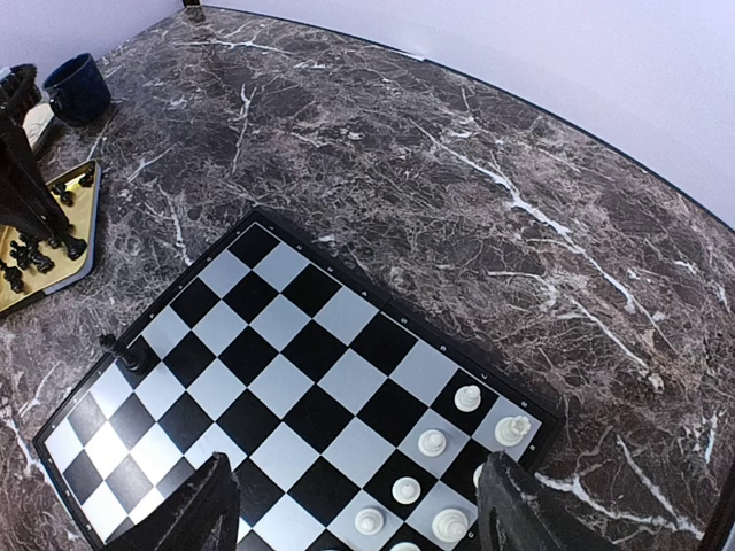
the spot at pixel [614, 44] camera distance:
28.9 centimetres.
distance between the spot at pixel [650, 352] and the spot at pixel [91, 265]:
49.1 centimetres.
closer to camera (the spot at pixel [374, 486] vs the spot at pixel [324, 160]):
The spot at pixel [374, 486].
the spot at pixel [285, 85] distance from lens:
43.9 centimetres.
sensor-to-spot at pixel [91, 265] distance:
32.1 centimetres.
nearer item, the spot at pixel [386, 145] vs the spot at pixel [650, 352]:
The spot at pixel [650, 352].
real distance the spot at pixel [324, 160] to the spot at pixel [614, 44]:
32.3 centimetres.
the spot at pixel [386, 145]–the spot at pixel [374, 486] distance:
29.6 centimetres.
